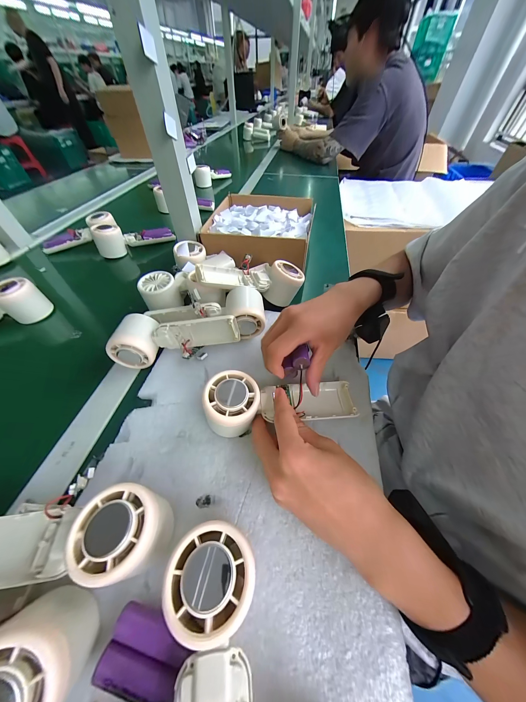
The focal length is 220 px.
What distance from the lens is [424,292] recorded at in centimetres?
32.5

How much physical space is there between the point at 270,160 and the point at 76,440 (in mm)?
1283

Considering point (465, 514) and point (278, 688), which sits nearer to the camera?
point (278, 688)

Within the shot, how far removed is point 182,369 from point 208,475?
13.5 centimetres

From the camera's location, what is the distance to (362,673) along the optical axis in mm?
149

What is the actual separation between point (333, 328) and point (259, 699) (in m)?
0.27

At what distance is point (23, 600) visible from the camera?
0.523 ft

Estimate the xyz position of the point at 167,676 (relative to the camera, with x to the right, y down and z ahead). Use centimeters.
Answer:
(-5.9, 20.0, 13.8)

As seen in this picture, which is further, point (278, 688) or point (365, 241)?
point (365, 241)

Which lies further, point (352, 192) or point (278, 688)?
point (352, 192)

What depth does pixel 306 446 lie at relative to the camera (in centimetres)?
17.6

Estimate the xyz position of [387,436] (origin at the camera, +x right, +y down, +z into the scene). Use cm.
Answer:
(18.8, 12.9, 33.8)

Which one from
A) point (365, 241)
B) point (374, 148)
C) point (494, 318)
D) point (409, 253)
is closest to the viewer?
point (494, 318)

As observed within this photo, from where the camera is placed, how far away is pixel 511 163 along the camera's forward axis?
1.46 m

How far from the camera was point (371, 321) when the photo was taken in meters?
0.30

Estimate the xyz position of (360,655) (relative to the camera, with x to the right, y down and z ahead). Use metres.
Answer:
(0.067, 0.208, 0.153)

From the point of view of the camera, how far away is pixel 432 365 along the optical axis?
0.28m

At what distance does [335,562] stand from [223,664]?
3.84 inches

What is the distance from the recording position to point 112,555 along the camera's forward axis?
14.6 cm

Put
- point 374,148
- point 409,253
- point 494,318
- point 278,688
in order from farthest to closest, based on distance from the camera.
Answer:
1. point 374,148
2. point 409,253
3. point 494,318
4. point 278,688

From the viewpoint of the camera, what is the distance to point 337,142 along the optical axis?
0.93m

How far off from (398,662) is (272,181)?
114.2 cm

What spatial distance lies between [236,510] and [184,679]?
0.09 meters
